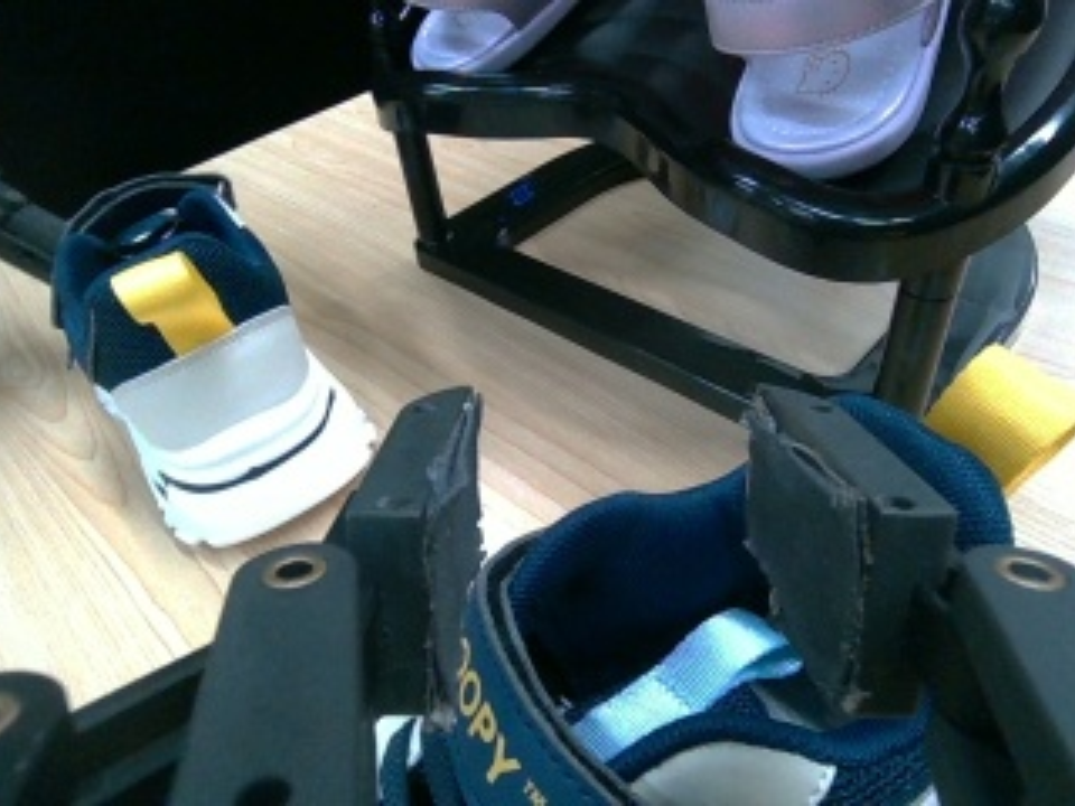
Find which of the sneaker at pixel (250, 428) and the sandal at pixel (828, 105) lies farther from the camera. the sneaker
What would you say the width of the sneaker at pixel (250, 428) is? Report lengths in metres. 0.068 metres
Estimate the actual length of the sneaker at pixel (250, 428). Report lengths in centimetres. 13.8 centimetres
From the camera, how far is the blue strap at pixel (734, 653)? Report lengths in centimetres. 15.7 centimetres
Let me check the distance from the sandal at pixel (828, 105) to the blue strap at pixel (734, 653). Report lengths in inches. 5.9 inches
